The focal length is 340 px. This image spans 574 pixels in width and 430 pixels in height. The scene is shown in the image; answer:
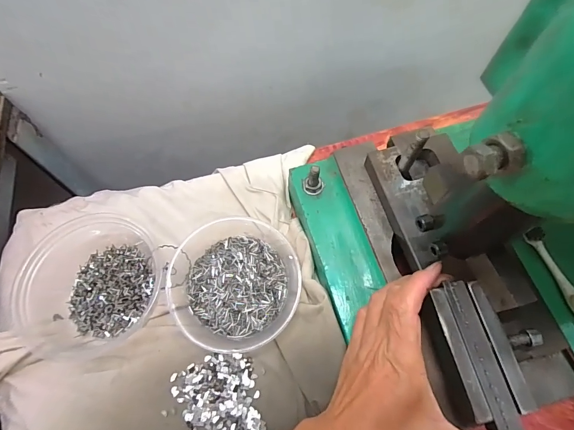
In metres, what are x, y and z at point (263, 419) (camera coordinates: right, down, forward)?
(-0.021, 0.184, 0.307)

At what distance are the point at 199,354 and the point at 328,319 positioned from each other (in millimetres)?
129

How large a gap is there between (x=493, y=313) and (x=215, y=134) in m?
0.493

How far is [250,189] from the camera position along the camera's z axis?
402 millimetres

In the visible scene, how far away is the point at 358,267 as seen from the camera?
31.6cm

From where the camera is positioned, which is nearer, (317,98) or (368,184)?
(368,184)

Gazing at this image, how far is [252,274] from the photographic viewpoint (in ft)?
1.093

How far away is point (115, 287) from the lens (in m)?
0.347

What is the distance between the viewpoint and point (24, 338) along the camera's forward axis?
31.8 centimetres

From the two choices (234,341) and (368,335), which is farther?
(234,341)

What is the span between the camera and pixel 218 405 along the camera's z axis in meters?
0.309

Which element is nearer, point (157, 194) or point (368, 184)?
point (368, 184)

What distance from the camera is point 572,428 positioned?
317mm

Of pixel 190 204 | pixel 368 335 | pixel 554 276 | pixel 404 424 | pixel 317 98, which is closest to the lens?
pixel 404 424

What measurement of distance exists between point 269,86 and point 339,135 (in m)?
0.161

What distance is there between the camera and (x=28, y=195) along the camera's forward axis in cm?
47.9

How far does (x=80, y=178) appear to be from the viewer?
57.1cm

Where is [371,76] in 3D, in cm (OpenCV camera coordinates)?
(12.6, -20.9, 52.2)

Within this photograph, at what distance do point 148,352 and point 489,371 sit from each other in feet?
0.961

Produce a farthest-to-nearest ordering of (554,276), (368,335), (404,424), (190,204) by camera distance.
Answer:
(190,204)
(554,276)
(368,335)
(404,424)

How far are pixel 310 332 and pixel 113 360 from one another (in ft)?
0.643

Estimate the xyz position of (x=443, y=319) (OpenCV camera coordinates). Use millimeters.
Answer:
(110, 74, 246)

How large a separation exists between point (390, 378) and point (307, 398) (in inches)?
4.41
